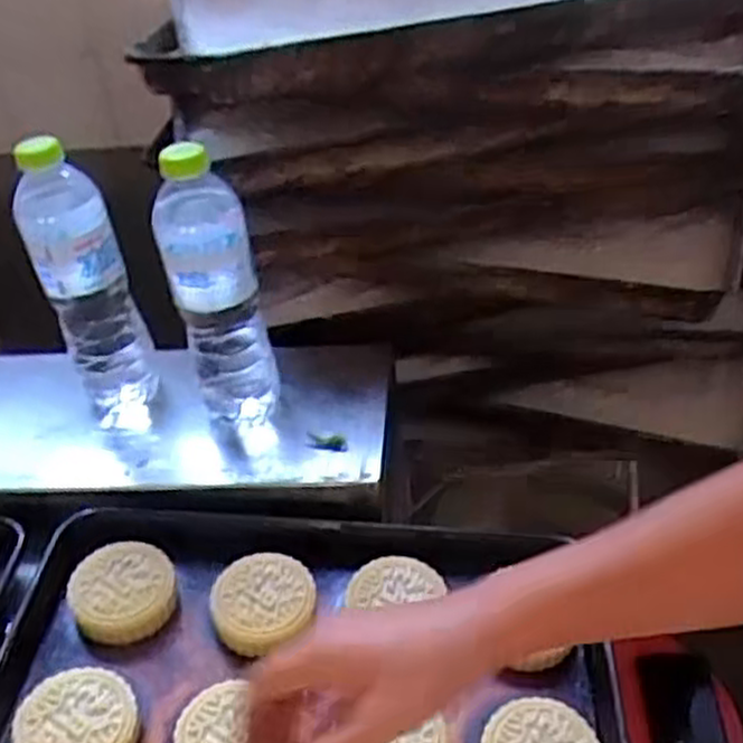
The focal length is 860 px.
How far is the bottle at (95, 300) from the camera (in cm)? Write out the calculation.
Edges: (27, 138), (145, 431)
True size ≈ 24.6 cm
Apparent size = √((145 - 27)² + (431 - 138)²) = 316 px
Depth = focal length · true size / apparent size = 860 · 24.6 / 316 = 66.9 cm
